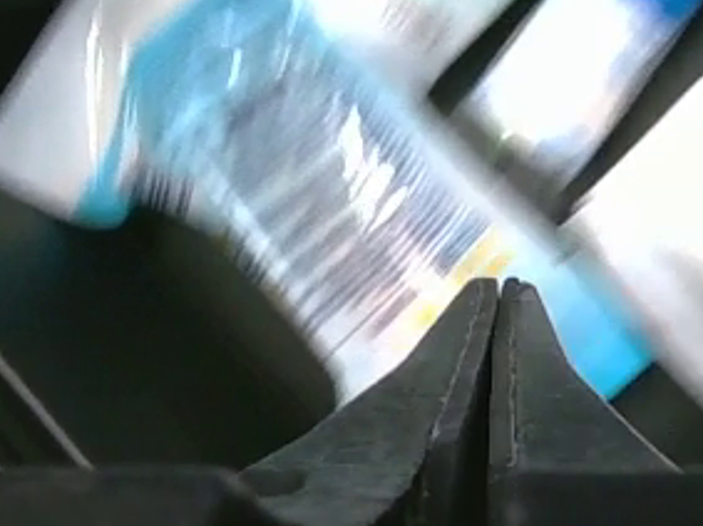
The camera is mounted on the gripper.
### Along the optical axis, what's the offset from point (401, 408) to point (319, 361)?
174 millimeters

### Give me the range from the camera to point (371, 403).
97 millimeters

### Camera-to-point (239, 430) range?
256 millimeters

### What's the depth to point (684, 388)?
238 millimeters

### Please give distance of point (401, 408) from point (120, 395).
151 millimeters

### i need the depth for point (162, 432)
235 millimeters

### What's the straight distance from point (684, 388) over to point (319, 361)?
96 millimeters

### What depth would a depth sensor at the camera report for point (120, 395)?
234 millimeters

